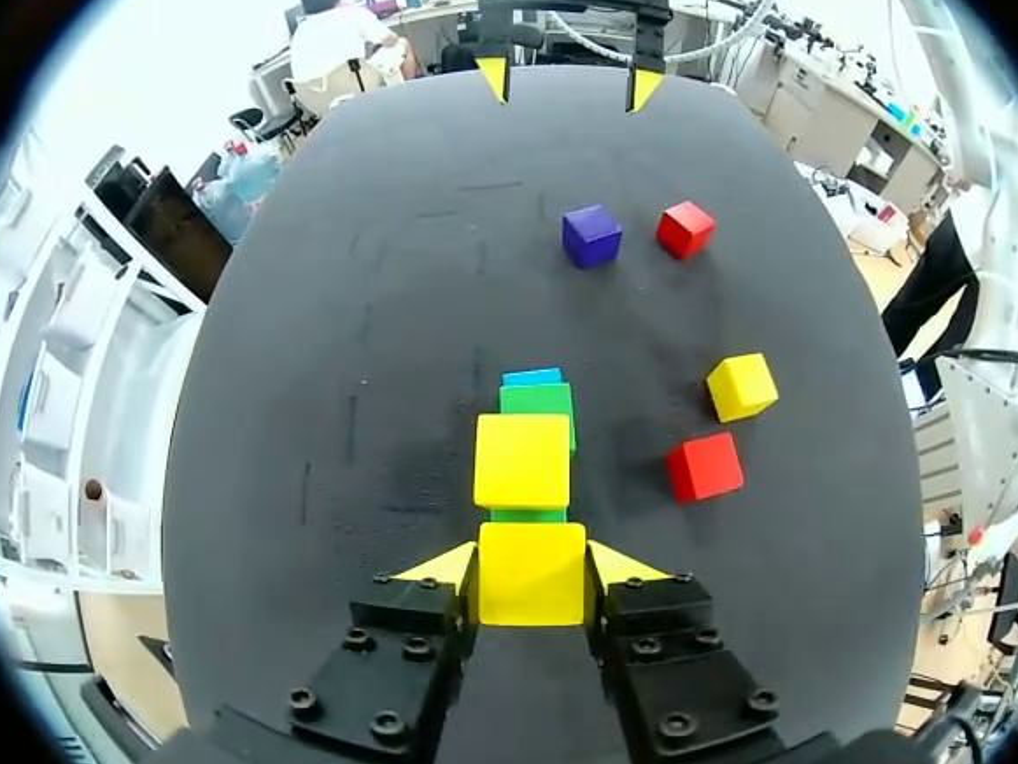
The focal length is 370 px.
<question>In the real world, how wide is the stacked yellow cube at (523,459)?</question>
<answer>I'd say 1.3 inches.</answer>
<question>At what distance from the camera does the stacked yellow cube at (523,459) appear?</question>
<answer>4.8 inches or so.</answer>
